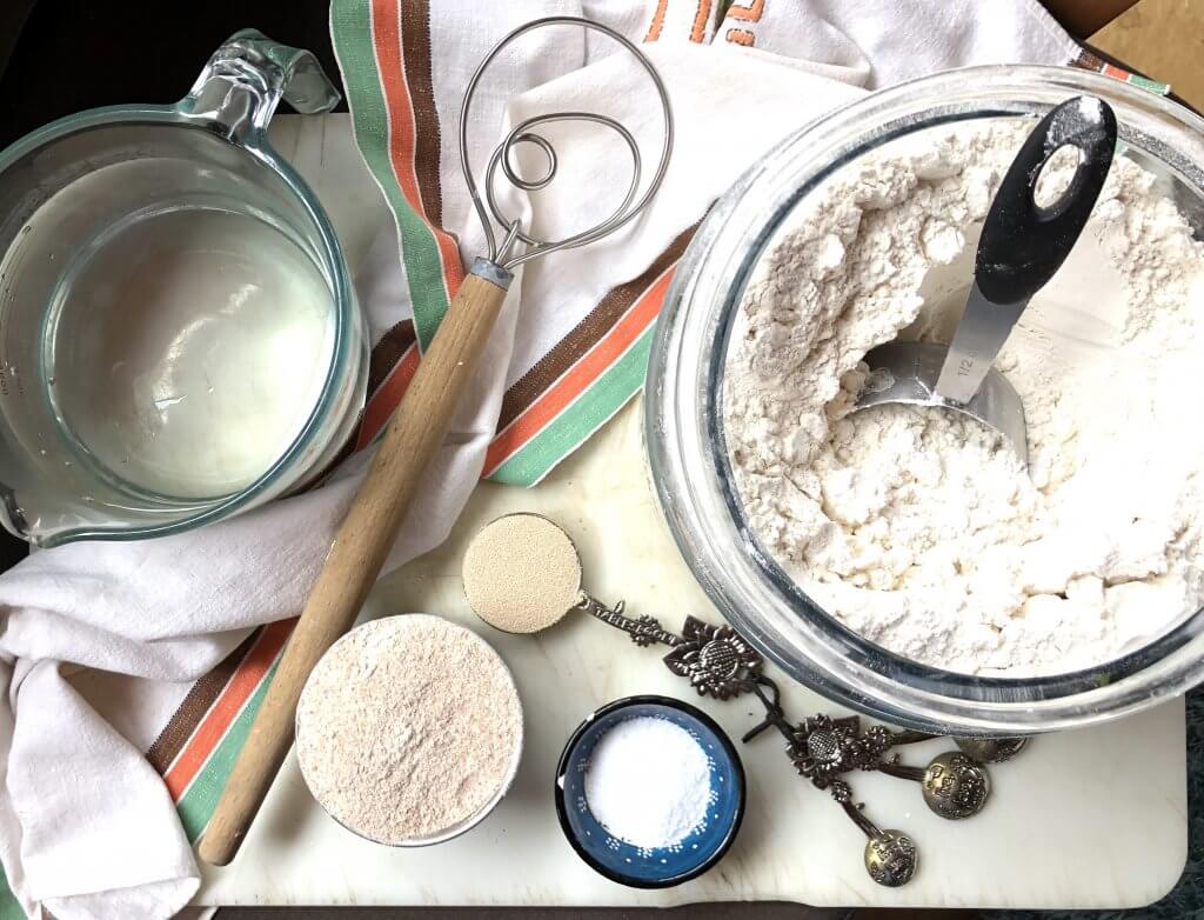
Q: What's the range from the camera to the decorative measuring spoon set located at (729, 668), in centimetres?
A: Roughly 57.7 centimetres.
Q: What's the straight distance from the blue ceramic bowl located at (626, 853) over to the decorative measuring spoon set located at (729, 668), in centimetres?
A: Roughly 8.0 centimetres.
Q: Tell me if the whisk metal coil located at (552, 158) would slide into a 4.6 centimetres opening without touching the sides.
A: No.
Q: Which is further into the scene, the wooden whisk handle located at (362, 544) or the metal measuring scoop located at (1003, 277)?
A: The wooden whisk handle.
